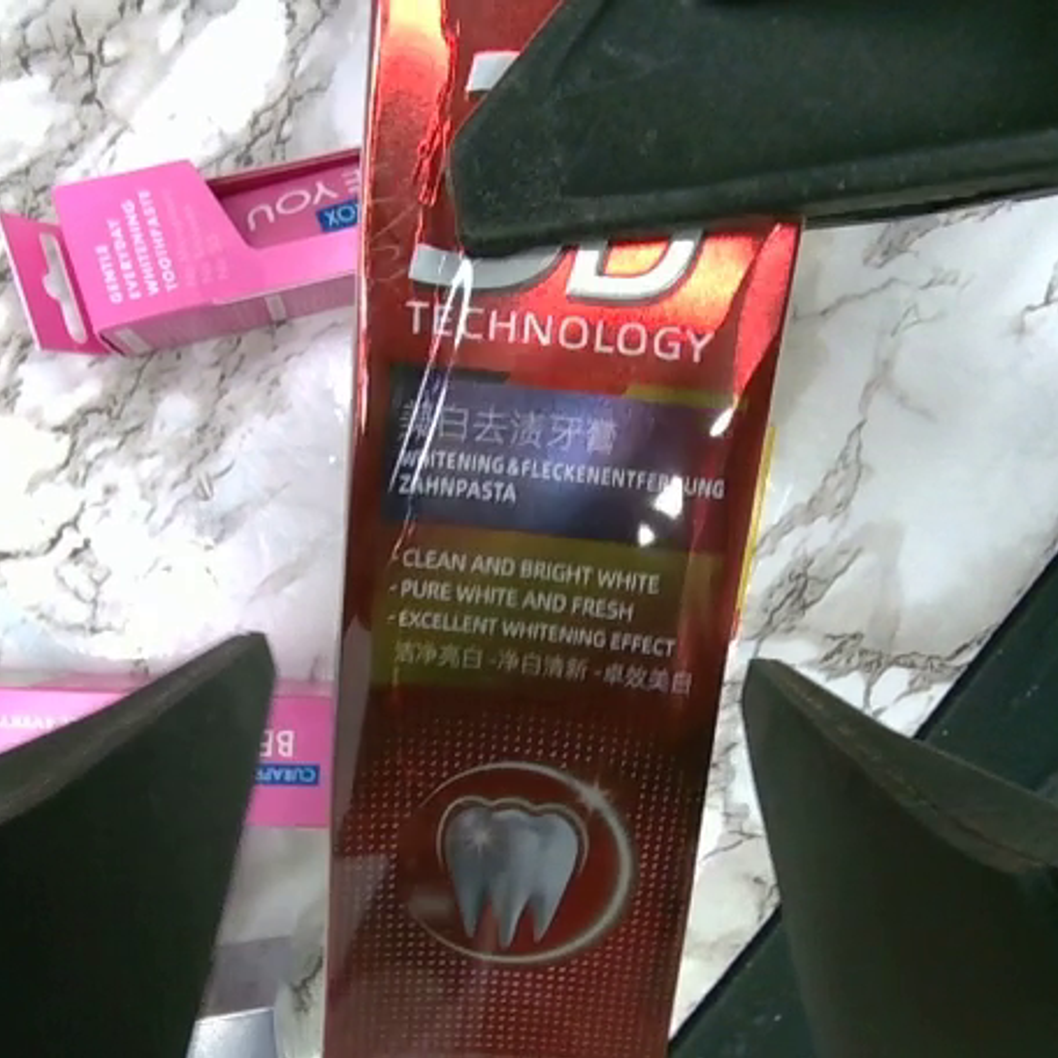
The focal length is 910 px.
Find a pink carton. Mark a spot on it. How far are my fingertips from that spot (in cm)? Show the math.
Where the fingertips would meet: at (496, 682), depth ≈ 14.9 cm
Pink carton: at (161, 256), depth ≈ 22.1 cm
Ahead = object depth − fingertip depth = 22.1 − 14.9 = 7.2 cm
Right of the fingertips ≈ -8.5 cm
Down from the fingertips ≈ -9.5 cm
Distance = √(ahead² + right² + down²) = √(7.2² + (-8.5)² + (-9.5)²) = 14.6 cm
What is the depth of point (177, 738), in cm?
11.5
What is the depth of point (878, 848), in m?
0.093
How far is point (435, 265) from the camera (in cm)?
10.6
